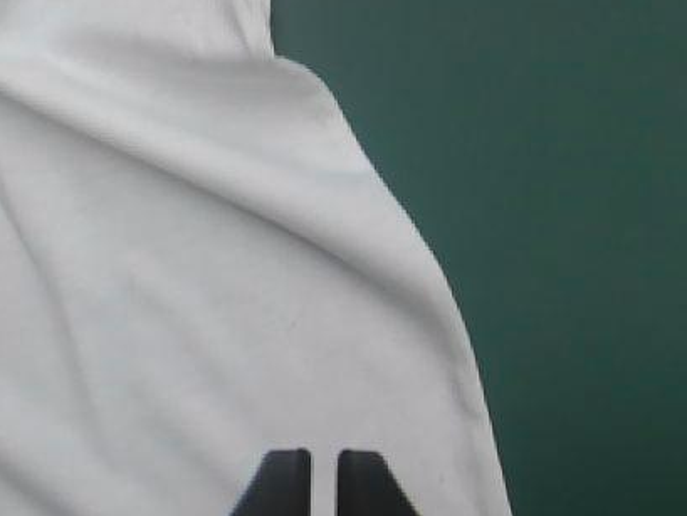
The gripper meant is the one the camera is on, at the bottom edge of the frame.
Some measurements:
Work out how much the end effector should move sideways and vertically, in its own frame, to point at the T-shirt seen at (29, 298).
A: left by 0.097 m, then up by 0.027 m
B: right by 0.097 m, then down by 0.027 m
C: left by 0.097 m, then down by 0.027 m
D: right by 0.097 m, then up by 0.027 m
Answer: C
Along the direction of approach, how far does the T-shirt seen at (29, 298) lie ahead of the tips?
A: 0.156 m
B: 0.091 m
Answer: A
